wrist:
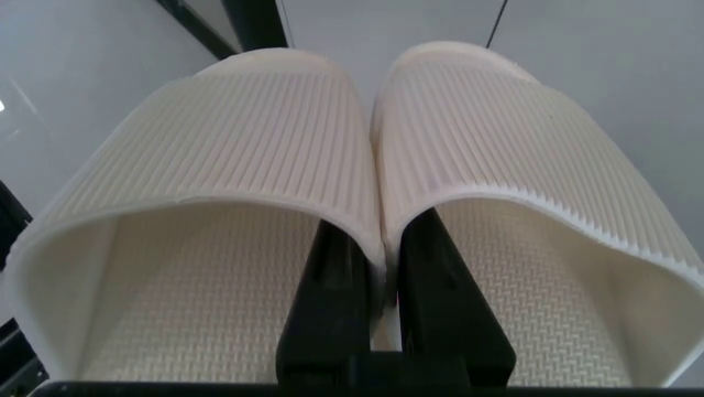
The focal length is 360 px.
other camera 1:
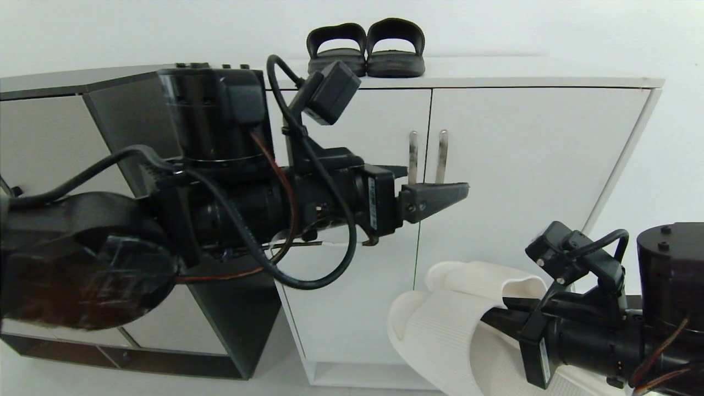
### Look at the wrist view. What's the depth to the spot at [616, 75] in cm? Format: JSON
{"estimate_cm": 44.6}

